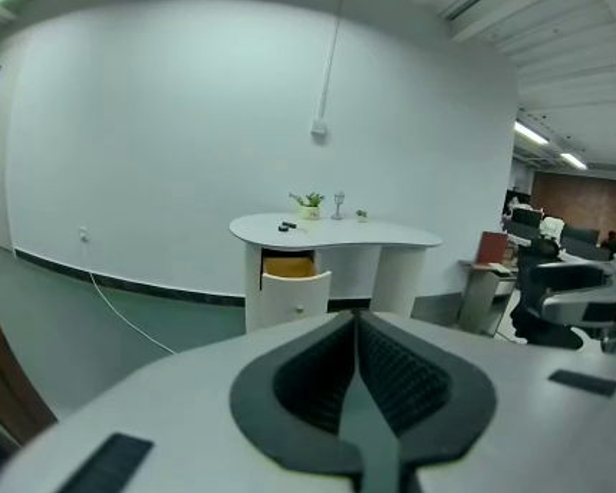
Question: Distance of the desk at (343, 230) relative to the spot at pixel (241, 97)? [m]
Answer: Straight line: 1.10 m.

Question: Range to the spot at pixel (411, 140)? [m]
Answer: Somewhere near 1.39 m.

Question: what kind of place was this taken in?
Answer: it looks like an indoor office or workspace with pale walls and a greenish-grey floor.

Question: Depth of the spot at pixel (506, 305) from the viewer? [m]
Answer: 1.58 m, roughly.

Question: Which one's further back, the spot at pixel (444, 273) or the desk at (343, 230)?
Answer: That would be the spot at pixel (444, 273).

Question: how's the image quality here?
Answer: a bit soft, with wide-angle distortion

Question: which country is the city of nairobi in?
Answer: nairobi is in kenya.

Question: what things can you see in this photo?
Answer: there's a white desk with a drawer pulled out, small potted plants, a few small dark items, office chairs, a cable on the wall and a dark gripper up front.

